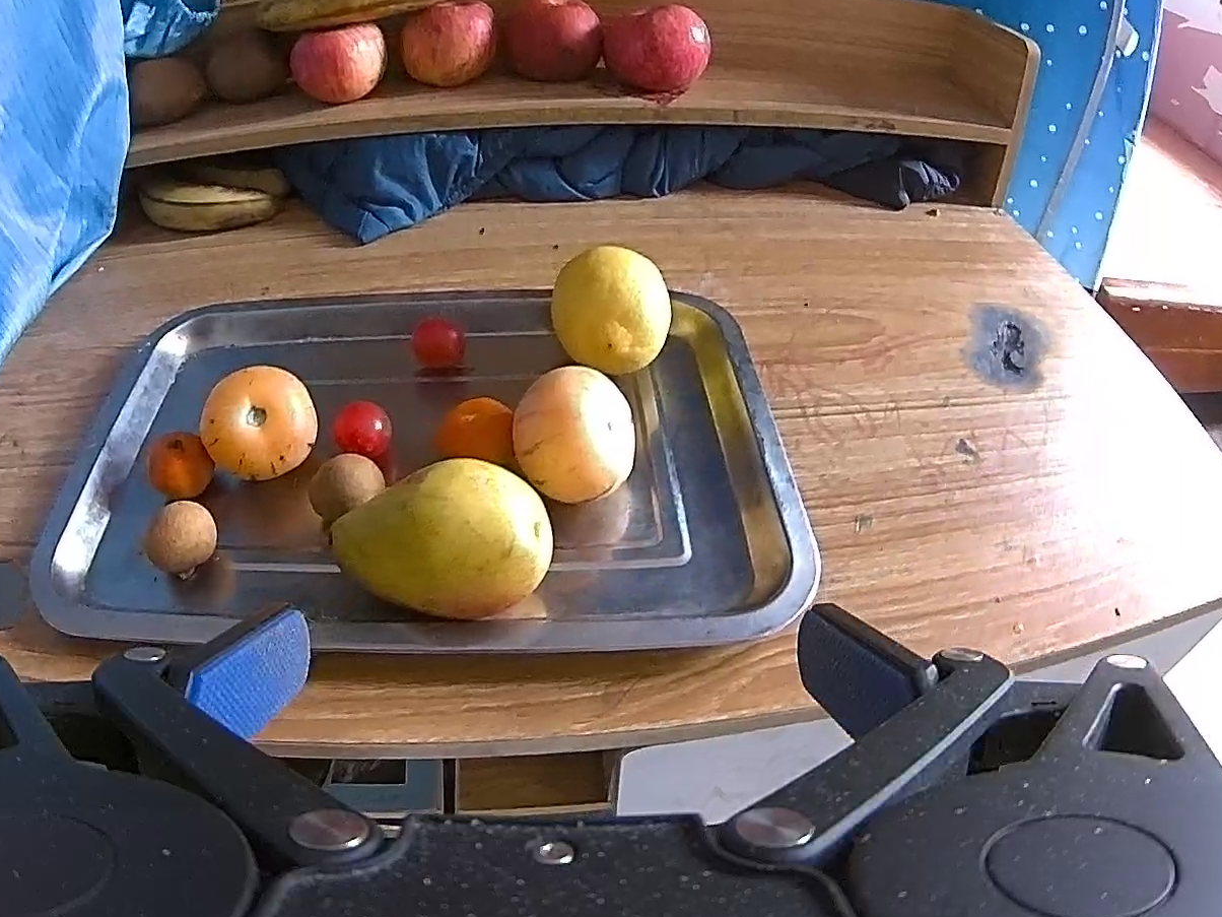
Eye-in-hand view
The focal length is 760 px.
Seen through the front of a slide of this image, which side holds the dark blue cloth at 371,188, left or right?
a) left
b) right
a
Reading the photo as a north-up map, which of the lemon or the yellow pear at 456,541 would you reach first when walking in from its northern edge?
a) the lemon
b) the yellow pear
a
